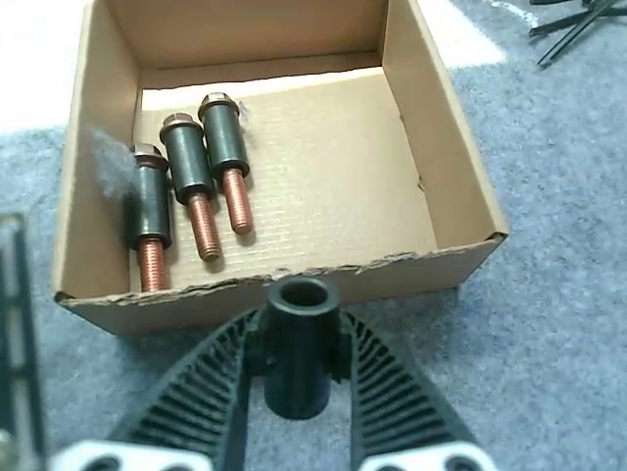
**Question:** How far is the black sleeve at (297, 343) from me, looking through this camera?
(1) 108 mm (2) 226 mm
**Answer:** 1

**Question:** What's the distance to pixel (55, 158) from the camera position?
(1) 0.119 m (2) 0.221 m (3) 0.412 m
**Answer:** 2

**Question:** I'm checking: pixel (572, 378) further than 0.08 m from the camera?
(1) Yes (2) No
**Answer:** 1

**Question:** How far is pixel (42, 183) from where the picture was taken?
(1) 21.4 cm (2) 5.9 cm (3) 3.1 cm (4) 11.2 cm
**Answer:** 1

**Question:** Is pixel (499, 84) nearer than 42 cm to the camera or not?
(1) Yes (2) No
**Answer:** 1

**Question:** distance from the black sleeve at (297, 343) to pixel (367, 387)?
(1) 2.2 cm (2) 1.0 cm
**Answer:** 1

